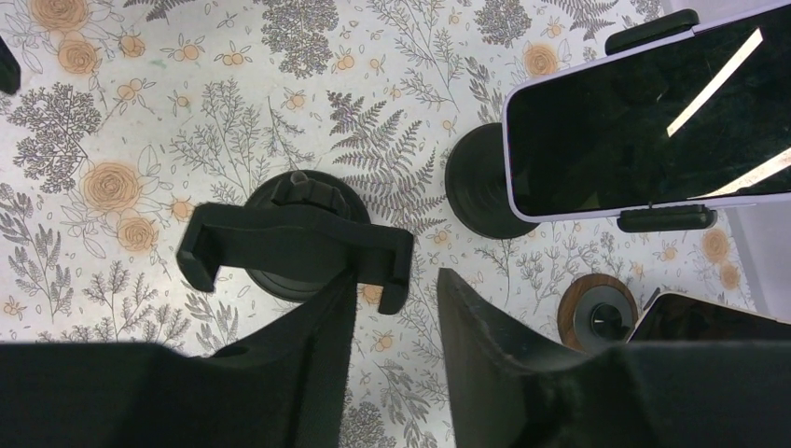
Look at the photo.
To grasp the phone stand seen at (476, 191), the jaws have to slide right.
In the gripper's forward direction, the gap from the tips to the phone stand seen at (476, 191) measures 0.18 metres.
